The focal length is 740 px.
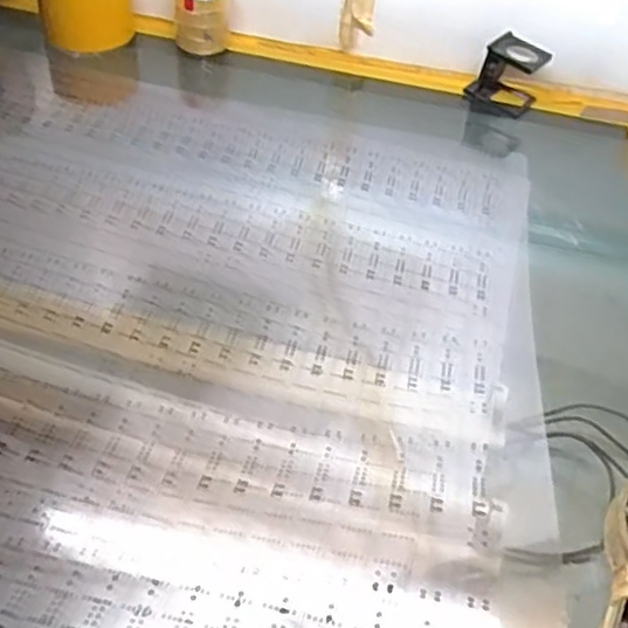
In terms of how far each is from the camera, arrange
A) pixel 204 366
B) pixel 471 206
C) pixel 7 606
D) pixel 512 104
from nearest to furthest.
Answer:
pixel 7 606
pixel 204 366
pixel 471 206
pixel 512 104

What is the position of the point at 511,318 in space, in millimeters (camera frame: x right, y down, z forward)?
(122, 3, 459)

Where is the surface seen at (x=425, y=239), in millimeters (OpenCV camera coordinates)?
(78, -53, 518)

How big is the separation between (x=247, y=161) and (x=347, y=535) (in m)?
0.327

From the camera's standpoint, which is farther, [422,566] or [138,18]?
[138,18]

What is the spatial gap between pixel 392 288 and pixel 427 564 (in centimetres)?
21.6

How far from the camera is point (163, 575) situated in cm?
30.2

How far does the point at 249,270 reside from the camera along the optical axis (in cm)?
48.0

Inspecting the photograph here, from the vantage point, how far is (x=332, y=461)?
35.8cm

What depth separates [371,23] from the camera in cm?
66.5

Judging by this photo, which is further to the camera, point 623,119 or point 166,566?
point 623,119

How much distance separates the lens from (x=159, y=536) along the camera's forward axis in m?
0.324

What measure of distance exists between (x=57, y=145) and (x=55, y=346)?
19.6 centimetres

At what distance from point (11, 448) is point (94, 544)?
8.4 cm

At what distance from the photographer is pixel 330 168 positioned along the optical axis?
1.840 ft

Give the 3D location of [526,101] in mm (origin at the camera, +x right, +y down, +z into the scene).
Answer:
(192, -192, 663)

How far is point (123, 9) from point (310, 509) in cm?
53.0

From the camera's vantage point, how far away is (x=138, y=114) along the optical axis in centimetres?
59.8

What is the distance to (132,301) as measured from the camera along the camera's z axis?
1.477 ft

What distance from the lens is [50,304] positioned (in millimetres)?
442

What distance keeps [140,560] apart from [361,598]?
0.309 ft

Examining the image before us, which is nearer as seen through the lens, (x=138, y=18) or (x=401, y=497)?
(x=401, y=497)

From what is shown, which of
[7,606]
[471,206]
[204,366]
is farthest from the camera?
[471,206]
